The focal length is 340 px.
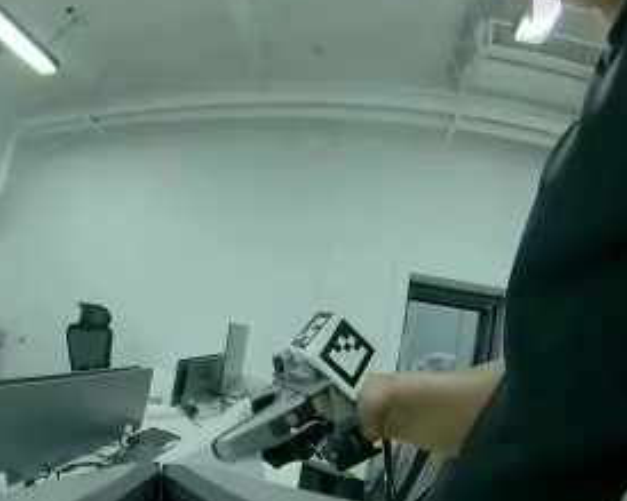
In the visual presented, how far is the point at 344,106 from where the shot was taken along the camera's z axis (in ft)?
8.646

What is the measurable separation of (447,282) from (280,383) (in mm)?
2489

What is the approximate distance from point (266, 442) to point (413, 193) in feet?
8.694

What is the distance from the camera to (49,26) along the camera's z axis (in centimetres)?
212.1

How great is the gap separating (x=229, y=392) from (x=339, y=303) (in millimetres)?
1023

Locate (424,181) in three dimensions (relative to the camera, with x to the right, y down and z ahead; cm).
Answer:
(84.2, -51.2, 279.4)

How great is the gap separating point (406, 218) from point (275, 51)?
5.469ft

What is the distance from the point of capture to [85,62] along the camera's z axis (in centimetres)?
259.1

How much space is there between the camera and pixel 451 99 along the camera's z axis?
254.9 cm

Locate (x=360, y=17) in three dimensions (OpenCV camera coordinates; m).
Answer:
(0.453, -1.693, 2.506)

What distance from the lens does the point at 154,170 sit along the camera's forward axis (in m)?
2.811

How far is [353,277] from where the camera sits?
2.601m

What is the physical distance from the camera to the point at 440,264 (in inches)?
104.09

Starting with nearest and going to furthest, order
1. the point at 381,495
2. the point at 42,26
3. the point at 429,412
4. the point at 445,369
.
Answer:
the point at 429,412
the point at 381,495
the point at 445,369
the point at 42,26

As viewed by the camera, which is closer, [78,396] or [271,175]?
[78,396]

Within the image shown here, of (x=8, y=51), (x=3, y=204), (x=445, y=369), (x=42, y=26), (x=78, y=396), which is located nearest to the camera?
(x=78, y=396)

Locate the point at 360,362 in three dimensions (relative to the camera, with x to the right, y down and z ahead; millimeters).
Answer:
(52, 113, 364)

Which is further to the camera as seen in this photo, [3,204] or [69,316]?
[3,204]

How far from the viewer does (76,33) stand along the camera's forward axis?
227.6 cm

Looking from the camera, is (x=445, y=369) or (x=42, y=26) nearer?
(x=445, y=369)

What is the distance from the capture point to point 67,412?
0.624 m

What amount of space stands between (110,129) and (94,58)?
0.701m

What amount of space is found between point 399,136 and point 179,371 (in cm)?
240.9
